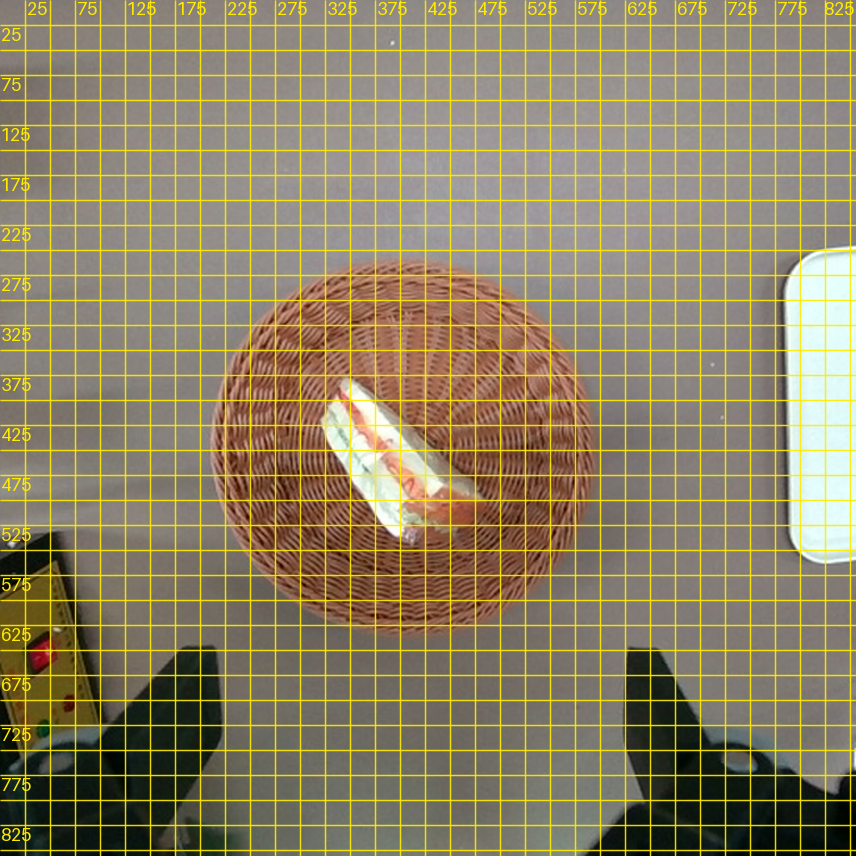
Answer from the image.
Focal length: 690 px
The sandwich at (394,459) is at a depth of 18.9 in.
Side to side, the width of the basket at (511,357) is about 11.5 in.
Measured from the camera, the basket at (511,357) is 21.8 in away.
